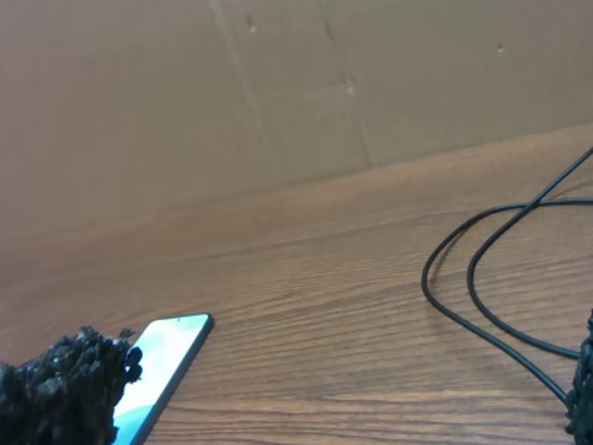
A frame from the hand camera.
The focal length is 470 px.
(1) Should the TCP slide left or right to align with the phone @ (172, 339)? Format: JSON
Solution: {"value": "left"}
(2) Camera-to-phone @ (172, 339) range, in inches? Format: JSON
Solution: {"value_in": 17.2}
